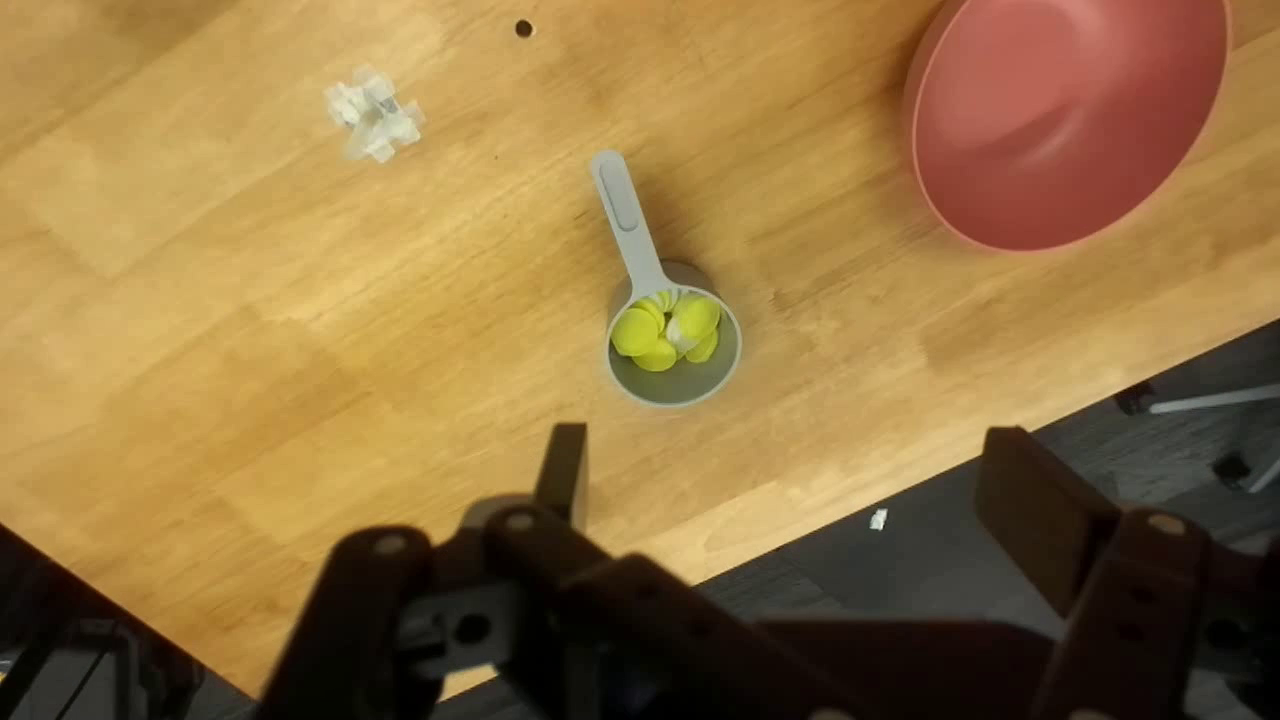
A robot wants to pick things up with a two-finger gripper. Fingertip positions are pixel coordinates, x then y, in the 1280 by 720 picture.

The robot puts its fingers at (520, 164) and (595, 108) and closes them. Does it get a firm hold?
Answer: No

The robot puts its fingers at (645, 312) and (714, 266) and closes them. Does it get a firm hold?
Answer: No

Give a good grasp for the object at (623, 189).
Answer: [[604, 254], [666, 215]]

